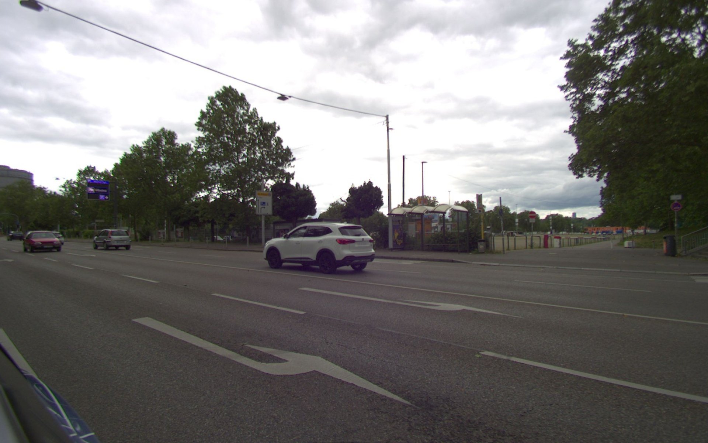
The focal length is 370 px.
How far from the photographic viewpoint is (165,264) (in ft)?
51.7

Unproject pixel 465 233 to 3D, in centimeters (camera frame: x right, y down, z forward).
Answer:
(699, 79, 2202)

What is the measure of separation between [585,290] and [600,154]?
13935 mm

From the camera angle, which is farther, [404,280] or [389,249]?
[389,249]

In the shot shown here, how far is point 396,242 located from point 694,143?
22.0 meters

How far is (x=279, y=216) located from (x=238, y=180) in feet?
17.3

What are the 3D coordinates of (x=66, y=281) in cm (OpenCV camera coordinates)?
(-807, 171, 1053)

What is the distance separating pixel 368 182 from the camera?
2696 cm

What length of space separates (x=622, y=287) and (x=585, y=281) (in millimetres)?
1012

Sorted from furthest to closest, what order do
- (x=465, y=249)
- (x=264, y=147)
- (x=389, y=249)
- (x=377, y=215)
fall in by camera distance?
(x=264, y=147), (x=377, y=215), (x=465, y=249), (x=389, y=249)

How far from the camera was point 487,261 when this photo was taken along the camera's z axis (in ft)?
55.4

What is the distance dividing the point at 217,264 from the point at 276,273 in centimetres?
485

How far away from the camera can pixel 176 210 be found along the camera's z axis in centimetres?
4465

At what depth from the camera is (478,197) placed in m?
20.6

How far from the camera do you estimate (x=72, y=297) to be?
795 centimetres

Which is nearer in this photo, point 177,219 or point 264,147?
point 264,147

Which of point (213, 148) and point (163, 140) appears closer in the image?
point (213, 148)

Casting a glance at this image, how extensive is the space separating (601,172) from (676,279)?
49.2ft

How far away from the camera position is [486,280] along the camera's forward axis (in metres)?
10.3

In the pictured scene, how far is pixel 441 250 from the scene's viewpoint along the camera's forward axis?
75.6ft

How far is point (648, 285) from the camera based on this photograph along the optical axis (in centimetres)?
914

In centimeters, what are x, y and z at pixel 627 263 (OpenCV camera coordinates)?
(1129, 167, 1487)

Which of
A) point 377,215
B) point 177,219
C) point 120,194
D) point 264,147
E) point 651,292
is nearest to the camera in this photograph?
point 651,292
